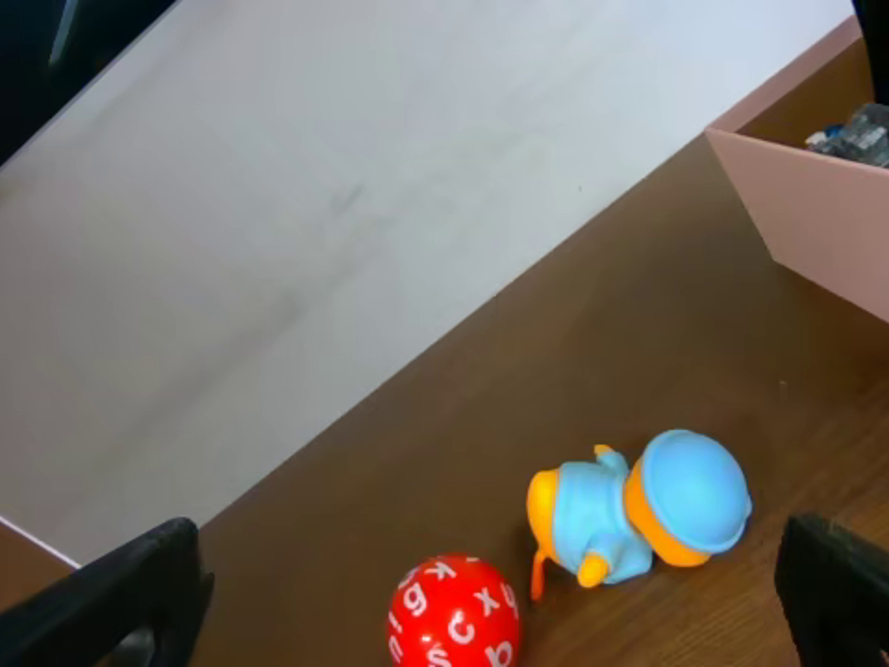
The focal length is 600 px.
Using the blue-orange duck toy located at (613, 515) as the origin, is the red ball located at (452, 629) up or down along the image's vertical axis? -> Down.
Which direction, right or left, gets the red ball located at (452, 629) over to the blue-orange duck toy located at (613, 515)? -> Right.
